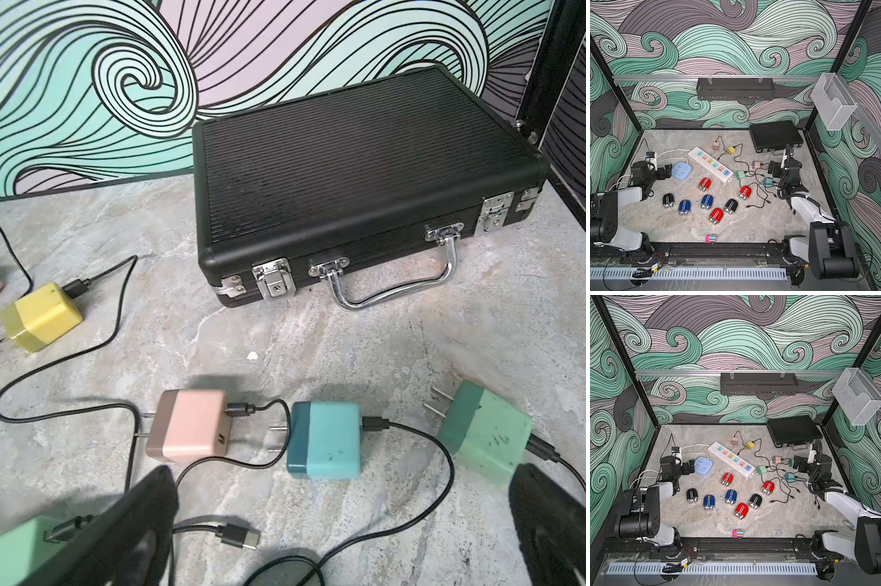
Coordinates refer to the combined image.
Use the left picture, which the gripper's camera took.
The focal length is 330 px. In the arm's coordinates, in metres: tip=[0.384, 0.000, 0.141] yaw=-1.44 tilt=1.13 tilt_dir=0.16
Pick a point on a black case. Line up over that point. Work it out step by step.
Black case: pixel (361, 189)
Where the gripper would land: (349, 532)
Gap right in the picture ≈ 0.016 m
Gap up in the picture ≈ 0.218 m
Picture right, in the arm's axes = (cos(yaw), sin(yaw)) = (cos(-1.44), sin(-1.44)) = (0.130, -0.991)
Picture up, in the arm's axes = (-sin(yaw), cos(yaw)) = (0.991, 0.130)
Move = gap right · picture right + gap up · picture up = 0.016 · (0.130, -0.991) + 0.218 · (0.991, 0.130) = (0.218, 0.012) m
New position = tip + move = (0.384, 0.000) + (0.218, 0.012) = (0.602, 0.012) m
Length of the move = √(0.218² + 0.012²) = 0.218 m
Lined up before the move (within 0.02 m)? 0.218 ≥ 0.02, so no
